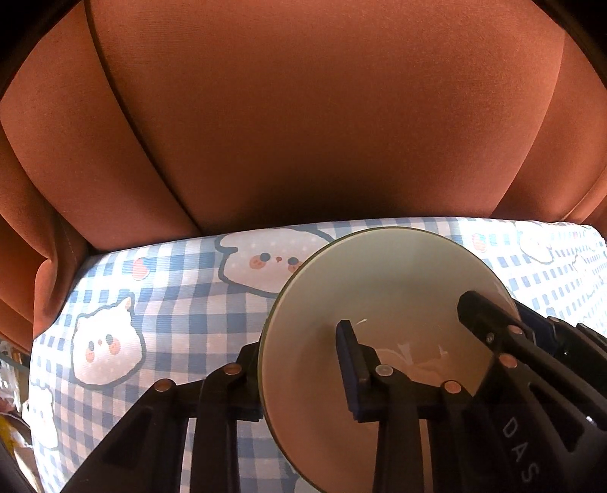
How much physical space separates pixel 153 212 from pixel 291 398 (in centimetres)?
17.2

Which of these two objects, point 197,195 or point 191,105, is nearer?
point 191,105

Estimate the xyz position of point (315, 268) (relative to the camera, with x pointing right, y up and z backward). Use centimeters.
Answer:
(0.4, -0.1, -10.3)

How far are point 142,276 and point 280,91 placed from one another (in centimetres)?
18.5

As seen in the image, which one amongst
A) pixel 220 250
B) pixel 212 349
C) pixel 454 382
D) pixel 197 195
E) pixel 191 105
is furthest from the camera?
pixel 220 250

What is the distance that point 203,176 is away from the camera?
149 millimetres

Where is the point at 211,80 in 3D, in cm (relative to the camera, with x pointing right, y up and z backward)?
(-5.1, 10.1, -9.0)

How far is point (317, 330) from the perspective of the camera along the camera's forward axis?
0.11 m

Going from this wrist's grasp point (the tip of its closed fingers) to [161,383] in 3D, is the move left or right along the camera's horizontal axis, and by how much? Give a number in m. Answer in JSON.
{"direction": "left", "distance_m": 0.052}

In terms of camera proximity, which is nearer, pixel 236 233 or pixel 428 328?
pixel 428 328

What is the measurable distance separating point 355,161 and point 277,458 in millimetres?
207

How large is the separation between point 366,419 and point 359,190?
0.17 metres

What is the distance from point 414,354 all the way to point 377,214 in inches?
5.38

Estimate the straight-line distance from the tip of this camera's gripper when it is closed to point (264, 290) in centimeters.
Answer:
5.1

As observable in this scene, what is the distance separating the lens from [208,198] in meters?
0.17

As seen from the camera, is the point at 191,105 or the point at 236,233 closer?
the point at 191,105

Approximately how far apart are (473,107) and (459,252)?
0.12m

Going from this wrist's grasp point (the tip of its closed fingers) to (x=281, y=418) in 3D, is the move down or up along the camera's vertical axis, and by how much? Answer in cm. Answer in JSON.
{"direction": "down", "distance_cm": 1.9}

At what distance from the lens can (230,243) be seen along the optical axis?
19.2 centimetres

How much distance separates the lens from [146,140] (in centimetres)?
10.9

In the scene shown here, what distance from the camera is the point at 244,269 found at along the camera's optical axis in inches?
7.04

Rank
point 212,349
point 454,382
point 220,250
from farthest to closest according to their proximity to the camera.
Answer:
point 220,250, point 212,349, point 454,382

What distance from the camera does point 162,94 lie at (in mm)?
87

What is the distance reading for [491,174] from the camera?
0.549 ft

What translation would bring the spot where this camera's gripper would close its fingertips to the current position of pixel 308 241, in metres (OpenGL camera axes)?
(0.002, 0.054, -0.063)

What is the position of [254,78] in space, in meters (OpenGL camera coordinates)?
(-0.028, 0.102, -0.095)

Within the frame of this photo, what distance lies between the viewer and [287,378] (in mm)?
85
